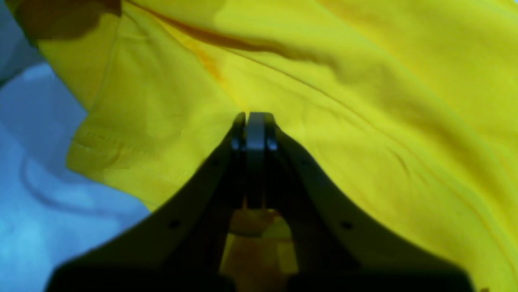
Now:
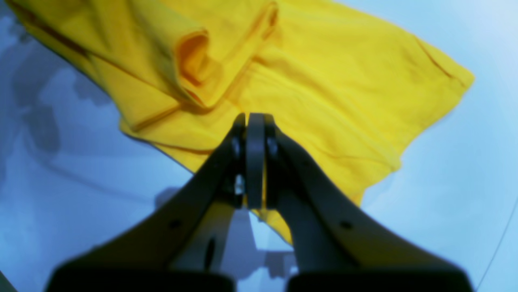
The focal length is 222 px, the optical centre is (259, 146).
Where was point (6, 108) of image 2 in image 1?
out of view
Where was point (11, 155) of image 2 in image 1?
out of view
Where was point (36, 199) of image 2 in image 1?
out of view
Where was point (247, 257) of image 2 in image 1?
hidden
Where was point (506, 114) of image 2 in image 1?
out of view
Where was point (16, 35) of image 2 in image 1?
out of view
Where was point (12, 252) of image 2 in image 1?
out of view
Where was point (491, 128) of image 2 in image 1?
out of view
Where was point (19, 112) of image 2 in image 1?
out of view
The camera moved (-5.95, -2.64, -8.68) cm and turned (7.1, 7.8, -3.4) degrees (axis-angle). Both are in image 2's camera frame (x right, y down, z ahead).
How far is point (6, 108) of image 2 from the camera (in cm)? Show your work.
Match in image 1: out of view, so can't triangulate
Depth by eye ~ 19.6 cm
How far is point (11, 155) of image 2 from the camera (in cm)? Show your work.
Match in image 1: out of view, so can't triangulate
Depth by eye ~ 19.1 cm
